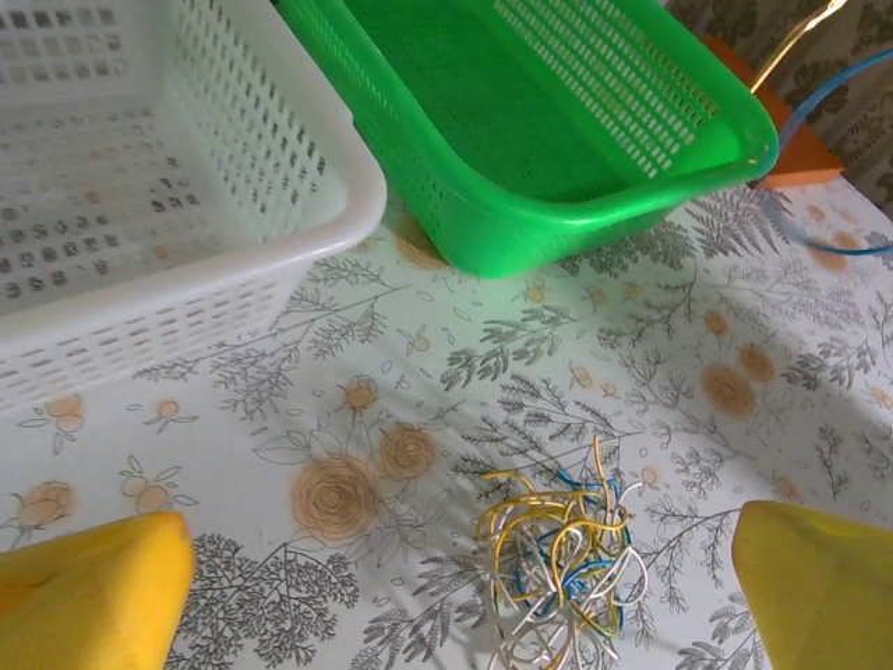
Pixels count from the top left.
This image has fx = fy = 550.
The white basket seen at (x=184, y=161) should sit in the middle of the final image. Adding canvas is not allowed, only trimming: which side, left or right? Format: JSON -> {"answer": "right"}
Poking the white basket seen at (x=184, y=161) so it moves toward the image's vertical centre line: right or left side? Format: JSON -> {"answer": "left"}
